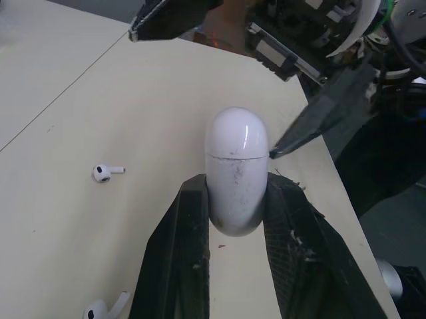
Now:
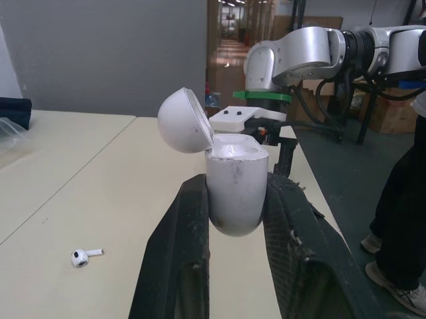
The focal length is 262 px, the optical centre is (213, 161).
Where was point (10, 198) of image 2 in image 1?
[2, 101]
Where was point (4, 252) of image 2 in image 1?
[15, 159]
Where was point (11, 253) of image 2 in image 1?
[24, 160]
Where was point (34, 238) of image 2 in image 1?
[45, 148]
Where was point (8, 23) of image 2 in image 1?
out of view
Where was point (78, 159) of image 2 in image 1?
[72, 68]
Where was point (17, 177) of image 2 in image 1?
[2, 77]
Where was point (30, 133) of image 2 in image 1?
[2, 25]
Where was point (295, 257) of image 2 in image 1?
on the gripper
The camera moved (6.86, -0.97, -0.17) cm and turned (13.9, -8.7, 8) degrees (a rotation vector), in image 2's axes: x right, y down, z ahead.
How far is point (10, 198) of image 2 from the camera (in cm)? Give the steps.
Same point in image 1: (2, 101)
Lens distortion: small
Corrected for the turn = (2, 101) rotated by (-13.9, 8.7, -8) degrees = (61, 192)
Shift in x = 61 − 10 = 51 px
Pixels from centre = 61 − 213 = -152 px
Depth = (focal length × move right − pixels from centre × move ahead) ÷ shift = (262 × 6.86 − (-152) × (-0.17)) ÷ 51 = (1797.32 − 25.84) ÷ 51 = 1771.48 ÷ 51 = 34.7 cm
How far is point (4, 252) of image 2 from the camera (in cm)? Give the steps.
Same point in image 1: (15, 159)
Lens distortion: small
Corrected for the turn = (15, 159) rotated by (-13.9, 8.7, -8) degrees = (71, 244)
Shift in x = 71 − 4 = 67 px
Pixels from centre = 71 − 213 = -142 px
Depth = (focal length × move right − pixels from centre × move ahead) ÷ shift = (262 × 6.86 − (-142) × (-0.17)) ÷ 67 = (1797.32 − 24.14) ÷ 67 = 1773.18 ÷ 67 = 26.5 cm
